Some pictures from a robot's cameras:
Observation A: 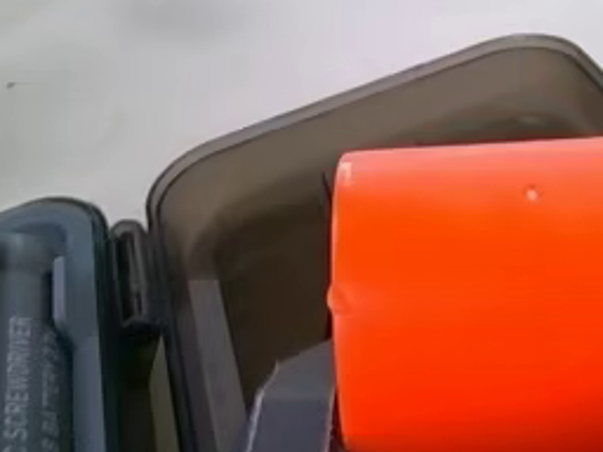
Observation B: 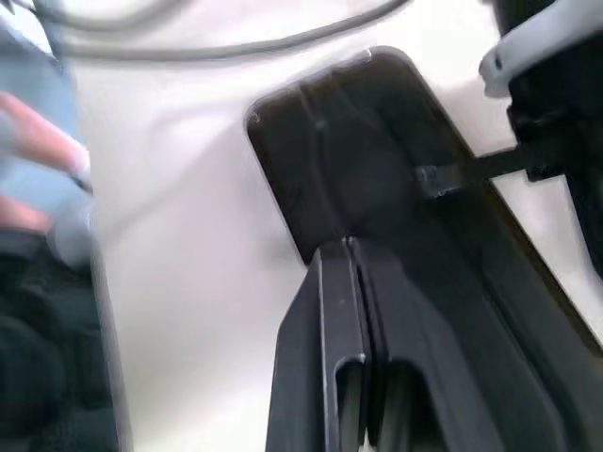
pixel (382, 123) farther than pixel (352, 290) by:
6.2 centimetres
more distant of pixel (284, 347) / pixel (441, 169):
pixel (441, 169)
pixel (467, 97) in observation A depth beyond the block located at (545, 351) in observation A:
10.9 centimetres
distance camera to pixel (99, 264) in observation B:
20.3 centimetres
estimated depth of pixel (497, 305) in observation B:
10.4 centimetres
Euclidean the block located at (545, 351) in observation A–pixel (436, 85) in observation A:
11.9 centimetres
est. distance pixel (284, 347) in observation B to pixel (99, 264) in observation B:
17.6 centimetres
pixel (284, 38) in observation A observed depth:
24.1 centimetres
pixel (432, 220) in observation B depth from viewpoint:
11.6 centimetres
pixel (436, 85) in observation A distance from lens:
17.9 centimetres
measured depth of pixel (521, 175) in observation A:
7.3 centimetres
